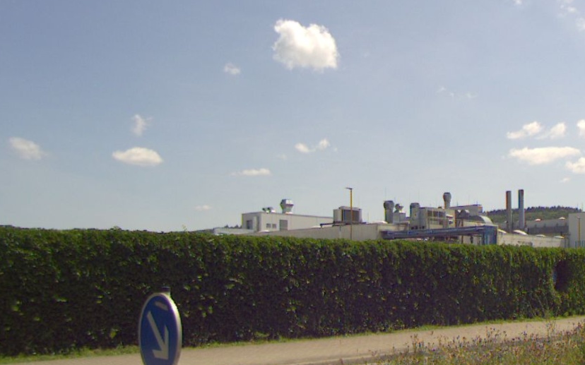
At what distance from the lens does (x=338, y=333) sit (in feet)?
54.4

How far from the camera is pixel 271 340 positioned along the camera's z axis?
49.9 ft

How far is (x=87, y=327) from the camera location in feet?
46.0

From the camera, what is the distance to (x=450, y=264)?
19.9 metres

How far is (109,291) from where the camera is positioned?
14.3 meters

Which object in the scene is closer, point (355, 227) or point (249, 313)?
point (249, 313)

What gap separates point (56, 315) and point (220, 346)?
3.05 m

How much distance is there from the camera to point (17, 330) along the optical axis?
1342cm

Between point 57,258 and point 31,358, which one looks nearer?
point 31,358

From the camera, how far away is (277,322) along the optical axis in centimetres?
1629

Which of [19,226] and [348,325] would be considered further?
[348,325]

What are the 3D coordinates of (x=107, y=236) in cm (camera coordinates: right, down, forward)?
(-358, 104, 1437)

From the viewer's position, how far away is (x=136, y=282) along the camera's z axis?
1456cm

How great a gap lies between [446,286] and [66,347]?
1071cm

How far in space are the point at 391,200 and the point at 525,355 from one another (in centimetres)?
7043

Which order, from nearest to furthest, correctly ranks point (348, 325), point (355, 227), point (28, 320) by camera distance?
point (28, 320), point (348, 325), point (355, 227)

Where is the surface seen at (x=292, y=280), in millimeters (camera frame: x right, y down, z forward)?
(15, 2227, 16510)

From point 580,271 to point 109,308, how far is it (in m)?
18.0

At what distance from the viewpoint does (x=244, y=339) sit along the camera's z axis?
50.3 ft

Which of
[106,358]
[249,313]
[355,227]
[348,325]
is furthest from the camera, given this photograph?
[355,227]

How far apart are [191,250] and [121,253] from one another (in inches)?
57.1

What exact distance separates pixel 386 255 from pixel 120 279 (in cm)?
706

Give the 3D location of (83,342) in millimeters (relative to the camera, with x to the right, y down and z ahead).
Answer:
(-3982, 2996, 13949)
